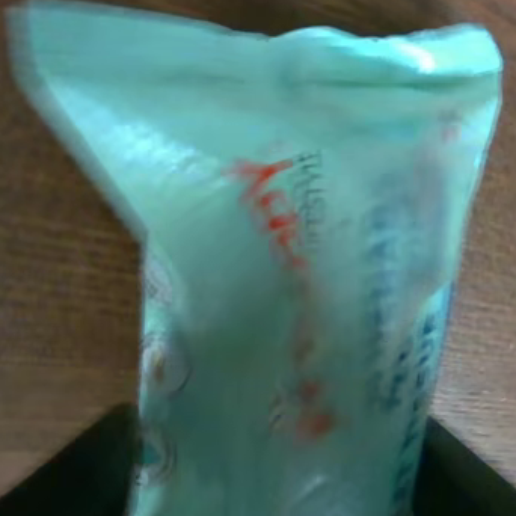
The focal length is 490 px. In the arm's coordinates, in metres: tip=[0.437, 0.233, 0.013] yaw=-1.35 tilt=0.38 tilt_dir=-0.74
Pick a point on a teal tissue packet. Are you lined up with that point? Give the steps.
Teal tissue packet: at (279, 153)
Going straight down, the gripper lands at: (263, 429)
Offset right in the picture ~ 0.005 m
Offset up in the picture ~ 0.052 m
Picture right, in the arm's axes = (cos(yaw), sin(yaw)) = (cos(-1.35), sin(-1.35)) = (0.219, -0.976)
Picture up, in the arm's axes = (-sin(yaw), cos(yaw)) = (0.976, 0.219)
Move = offset right * picture right + offset up * picture up = 0.005 * (0.219, -0.976) + 0.052 * (0.976, 0.219) = (0.052, 0.007) m
New position = tip + move = (0.437, 0.233) + (0.052, 0.007) = (0.489, 0.240) m
Distance to move = sqrt(0.052**2 + 0.007**2) = 0.052 m
Lined up (within 0.02 m)? 0.052 >= 0.02, so no
